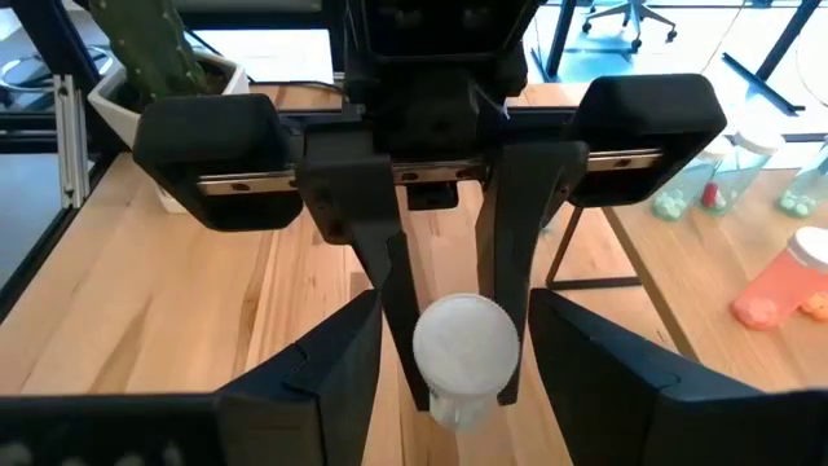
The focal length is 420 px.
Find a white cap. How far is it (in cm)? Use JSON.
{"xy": [467, 347], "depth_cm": 9.9}
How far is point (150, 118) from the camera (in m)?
0.121
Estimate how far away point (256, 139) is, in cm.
12.1
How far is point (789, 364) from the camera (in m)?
0.226
